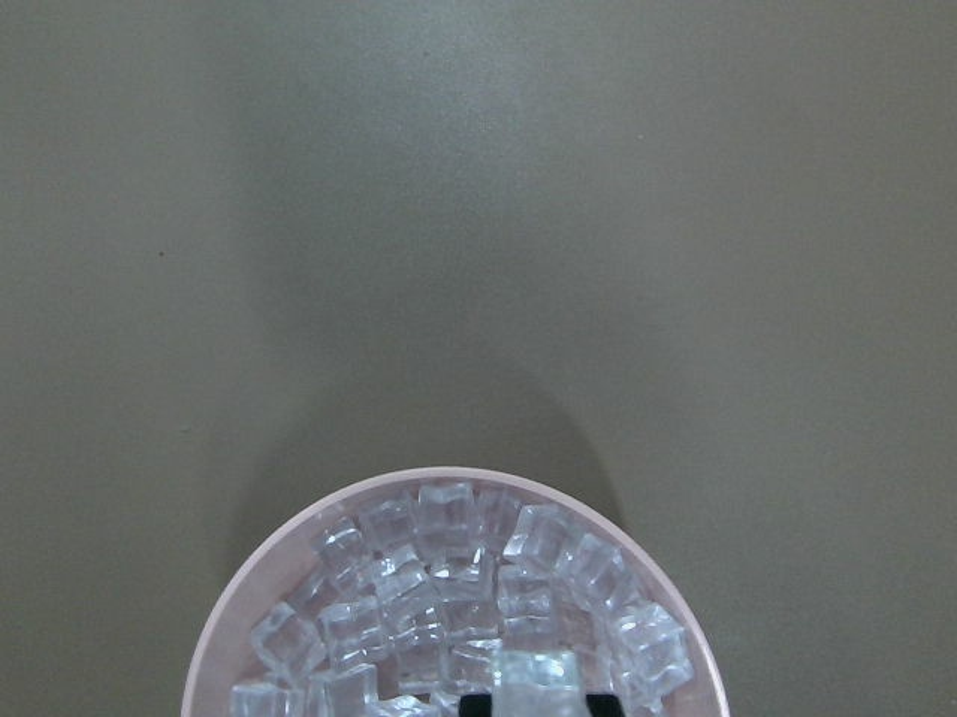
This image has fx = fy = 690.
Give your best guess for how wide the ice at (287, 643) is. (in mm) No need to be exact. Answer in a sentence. The true width of the ice at (287, 643) is 30 mm.
